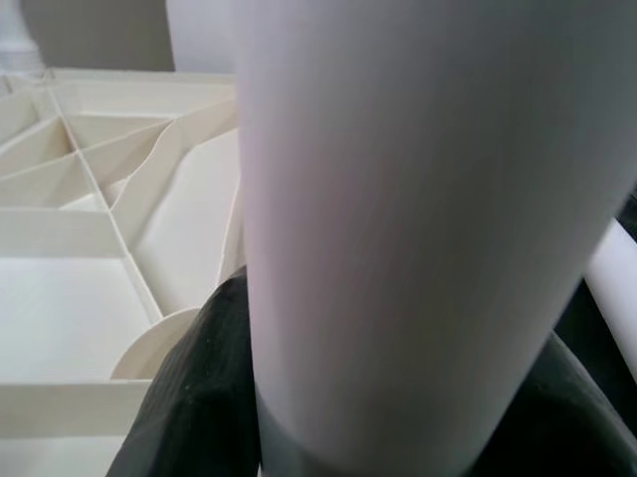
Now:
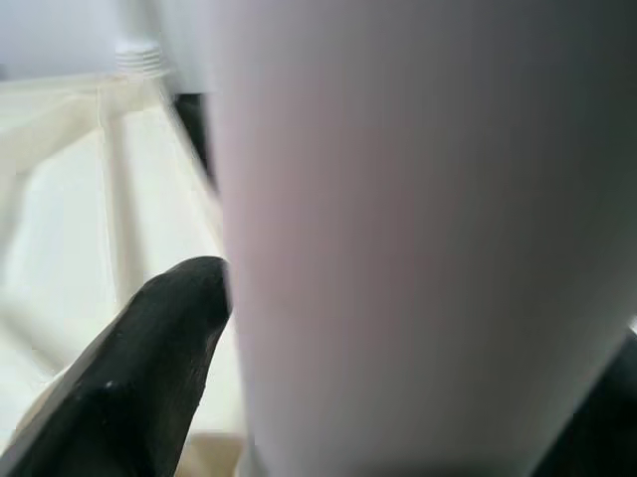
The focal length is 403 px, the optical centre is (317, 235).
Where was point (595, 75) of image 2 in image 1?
out of view
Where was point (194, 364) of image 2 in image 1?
on the gripper
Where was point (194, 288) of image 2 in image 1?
on the gripper
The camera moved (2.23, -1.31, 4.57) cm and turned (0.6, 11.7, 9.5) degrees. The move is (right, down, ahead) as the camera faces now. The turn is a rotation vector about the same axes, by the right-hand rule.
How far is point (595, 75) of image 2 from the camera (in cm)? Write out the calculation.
Same point in image 1: out of view, so can't triangulate
Depth by eye: about 4.0 cm
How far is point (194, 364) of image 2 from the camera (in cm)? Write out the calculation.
Same point in image 1: it moves with the camera, so can't triangulate
Depth by eye: about 6.8 cm
